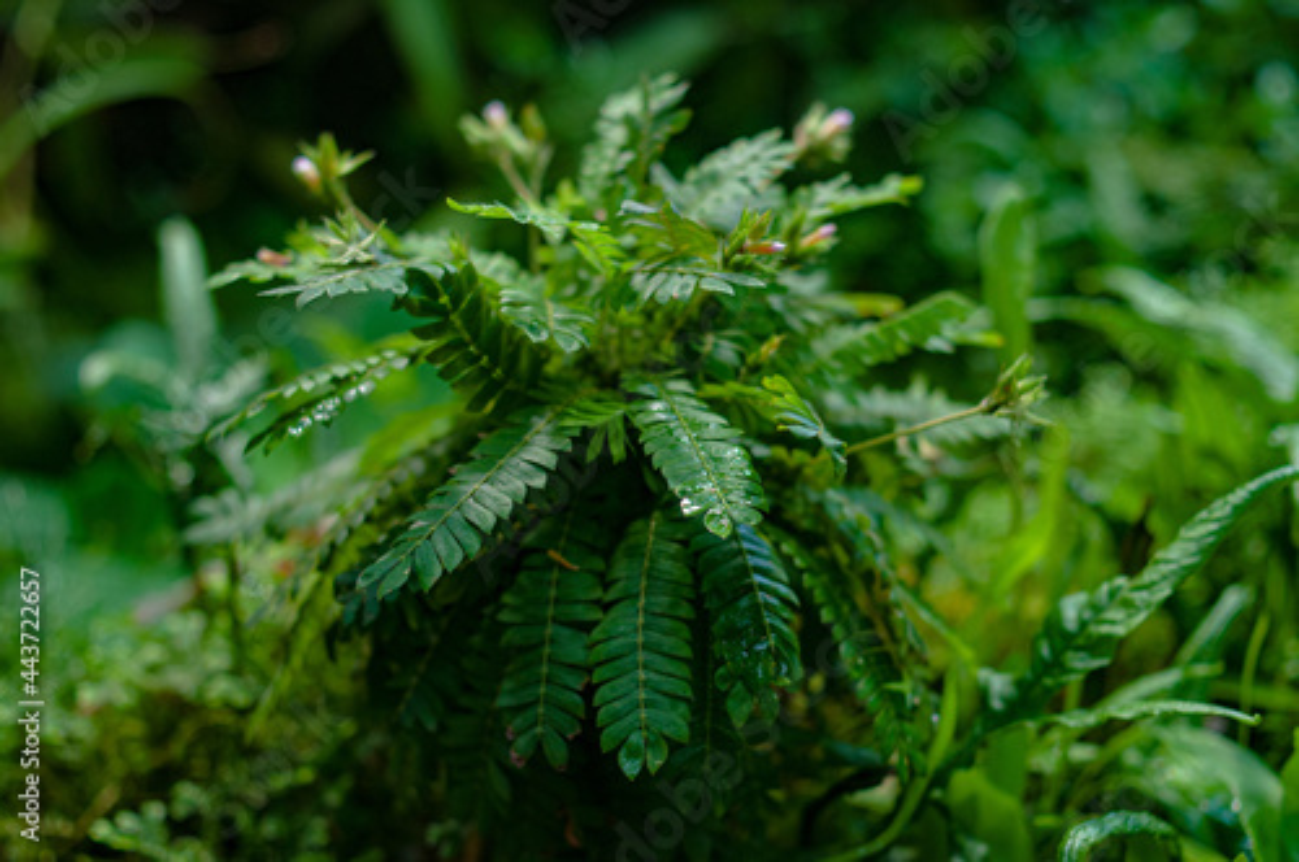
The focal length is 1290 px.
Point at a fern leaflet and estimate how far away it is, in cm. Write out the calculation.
Location: (645, 647)
Edges: (635, 777), (653, 515)
Size in the image = sqrt((653 - 635)^2 + (777 - 515)^2) = 263 px
Actual size: about 5.4 cm
Depth = focal length * actual size / size in the image = 1290 * 5.4 / 263 = 26.5 cm
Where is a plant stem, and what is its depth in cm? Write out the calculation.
Location: (923, 427)
Edges: (845, 453), (991, 406)
Size in the image = sqrt((991 - 845)^2 + (453 - 406)^2) = 153 px
Actual size: about 3.4 cm
Depth = focal length * actual size / size in the image = 1290 * 3.4 / 153 = 28.7 cm
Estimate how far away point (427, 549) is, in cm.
25.8
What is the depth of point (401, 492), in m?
0.310
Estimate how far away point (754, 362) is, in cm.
29.7
